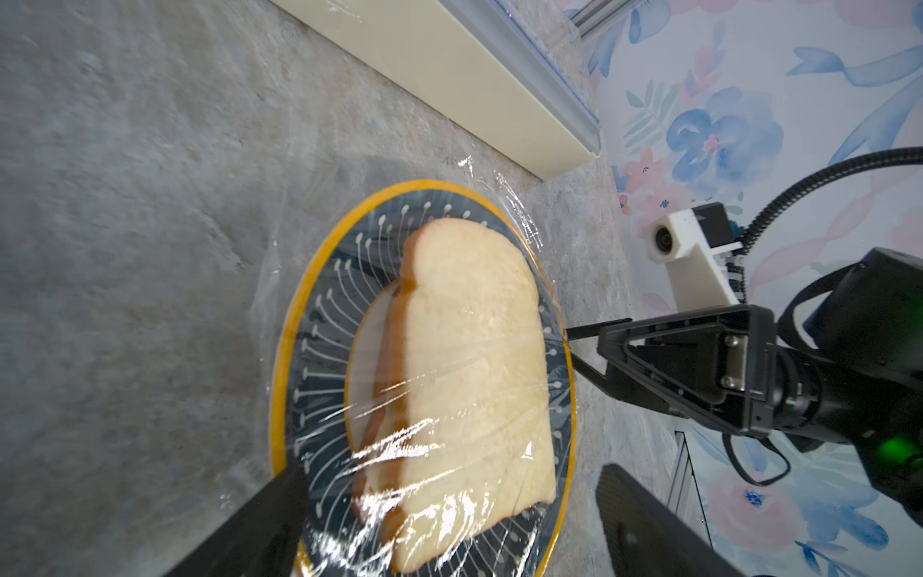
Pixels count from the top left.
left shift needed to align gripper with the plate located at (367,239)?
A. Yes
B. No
A
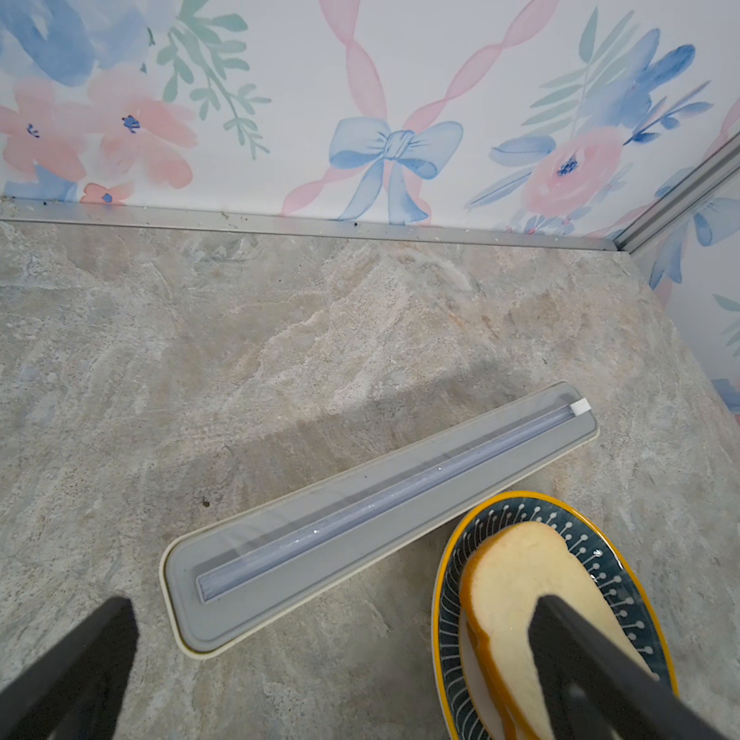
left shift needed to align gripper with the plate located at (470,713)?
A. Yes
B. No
B
